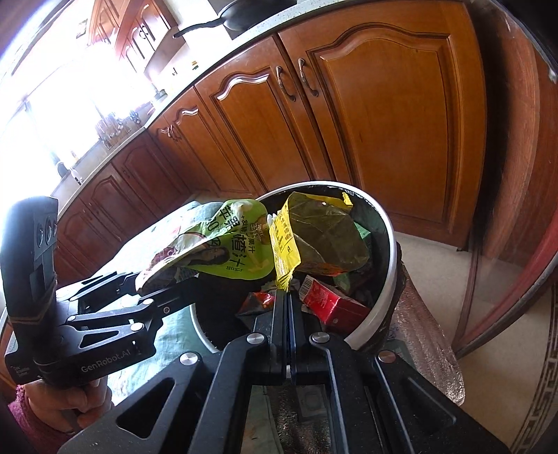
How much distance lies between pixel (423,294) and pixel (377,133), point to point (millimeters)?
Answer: 471 mm.
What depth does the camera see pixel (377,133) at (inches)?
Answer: 17.6 in.
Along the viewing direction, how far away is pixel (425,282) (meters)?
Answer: 0.549 m.
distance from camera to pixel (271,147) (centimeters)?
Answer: 70.8 cm.
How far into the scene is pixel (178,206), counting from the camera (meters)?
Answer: 1.551 m.
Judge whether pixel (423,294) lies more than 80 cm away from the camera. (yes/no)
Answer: No.
